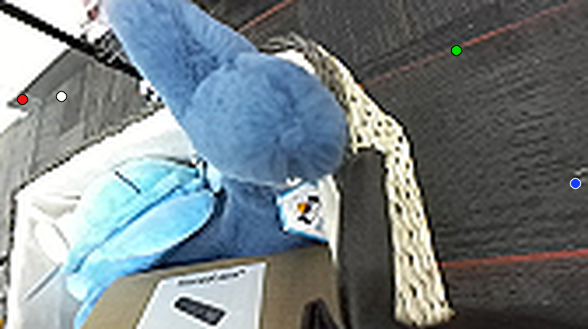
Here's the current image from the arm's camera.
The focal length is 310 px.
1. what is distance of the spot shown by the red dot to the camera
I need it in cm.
155.6 cm
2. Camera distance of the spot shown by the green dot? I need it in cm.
47.9 cm
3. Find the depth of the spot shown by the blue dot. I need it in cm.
37.1 cm
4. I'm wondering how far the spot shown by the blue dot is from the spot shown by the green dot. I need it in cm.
24.6 cm
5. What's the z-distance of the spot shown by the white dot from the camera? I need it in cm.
147.4 cm
